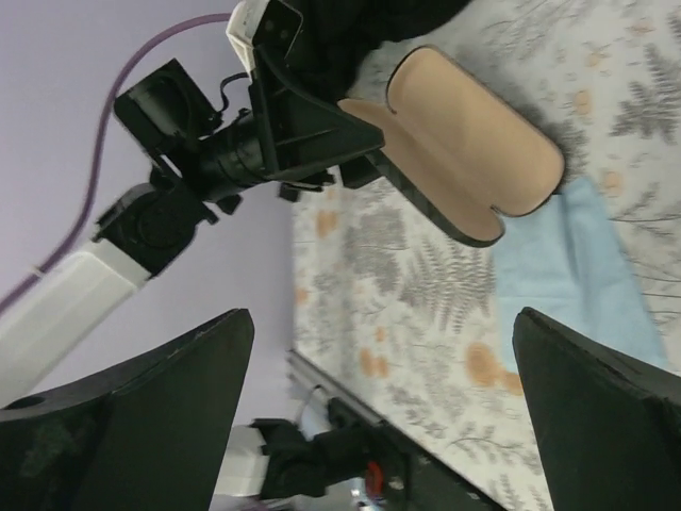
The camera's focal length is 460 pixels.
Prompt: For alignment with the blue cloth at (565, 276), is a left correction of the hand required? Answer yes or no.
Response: No.

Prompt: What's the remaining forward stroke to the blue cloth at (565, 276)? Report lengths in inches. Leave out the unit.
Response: 4.6

